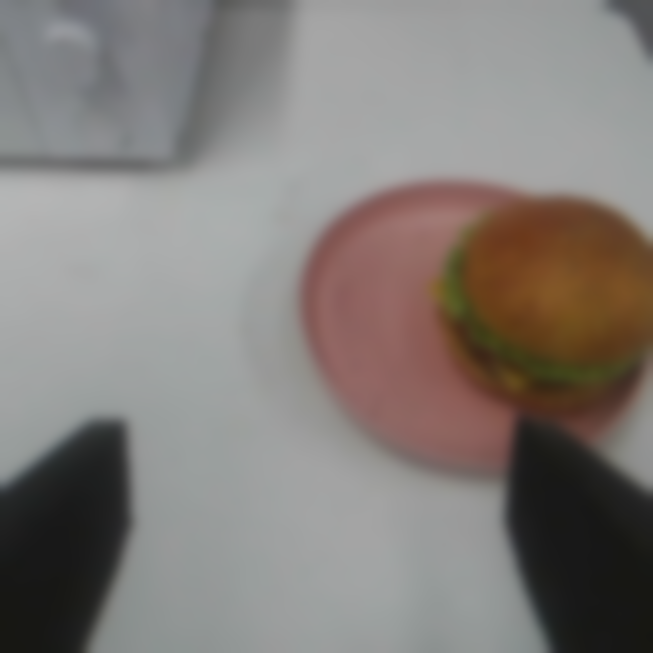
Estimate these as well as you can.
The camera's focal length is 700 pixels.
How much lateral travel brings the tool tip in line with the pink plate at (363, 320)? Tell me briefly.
Something like 4cm to the right.
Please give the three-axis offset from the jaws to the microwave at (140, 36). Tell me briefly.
Looks like 10cm to the left, 6cm up and 37cm forward.
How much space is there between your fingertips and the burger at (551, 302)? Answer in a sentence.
I estimate 25cm.
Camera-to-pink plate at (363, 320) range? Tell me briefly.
Estimated at 44cm.
